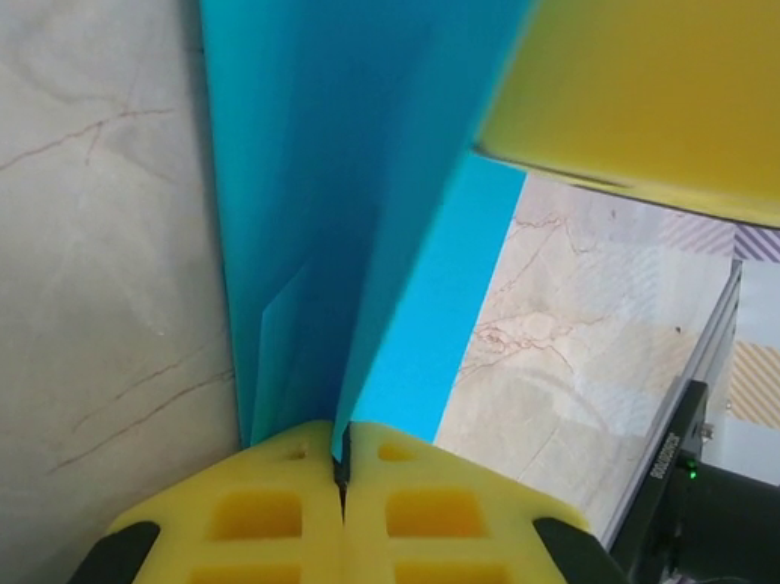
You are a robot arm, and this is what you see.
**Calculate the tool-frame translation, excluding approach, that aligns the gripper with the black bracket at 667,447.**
You'd move 19 centimeters right and 19 centimeters down.

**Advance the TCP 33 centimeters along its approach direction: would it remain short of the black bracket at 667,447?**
Nope.

